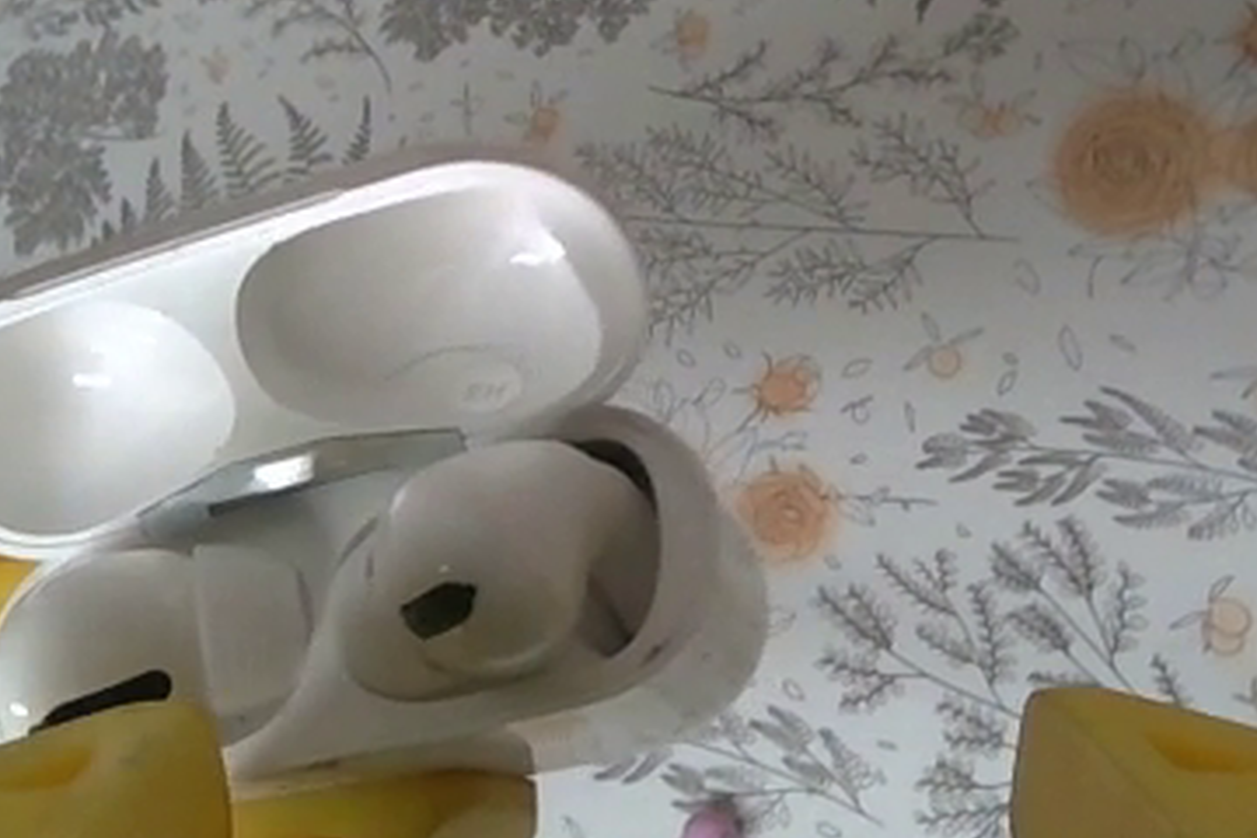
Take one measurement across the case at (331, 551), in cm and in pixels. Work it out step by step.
Actual size ≈ 4.0 cm
Edges: (213, 218), (408, 767)
Apparent size = √((408 - 213)² + (767 - 218)²) = 583 px
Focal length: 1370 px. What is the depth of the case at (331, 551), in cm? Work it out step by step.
Depth = focal length × actual size / apparent size = 1370 × 4.0 / 583 = 9.4 cm
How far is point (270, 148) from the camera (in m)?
0.54
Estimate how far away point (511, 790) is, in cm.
10.7
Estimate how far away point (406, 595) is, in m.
0.09
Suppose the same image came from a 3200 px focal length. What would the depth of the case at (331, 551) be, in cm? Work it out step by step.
Depth = focal length × actual size / apparent size = 3200 × 4.0 / 583 = 22.0 cm
